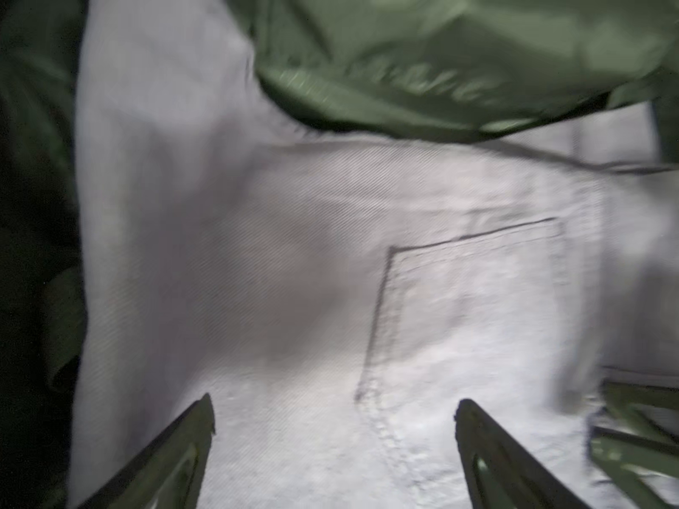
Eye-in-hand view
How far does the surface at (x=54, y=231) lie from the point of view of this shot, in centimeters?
About 9 centimeters from the camera.
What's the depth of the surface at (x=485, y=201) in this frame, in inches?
Around 7 inches.
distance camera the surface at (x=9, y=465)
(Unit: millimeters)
Somewhere near 77 millimeters.
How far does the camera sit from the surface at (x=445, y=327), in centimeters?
About 15 centimeters.
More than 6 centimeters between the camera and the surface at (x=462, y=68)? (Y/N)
Y
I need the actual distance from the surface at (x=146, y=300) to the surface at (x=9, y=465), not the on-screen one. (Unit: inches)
About 2 inches.
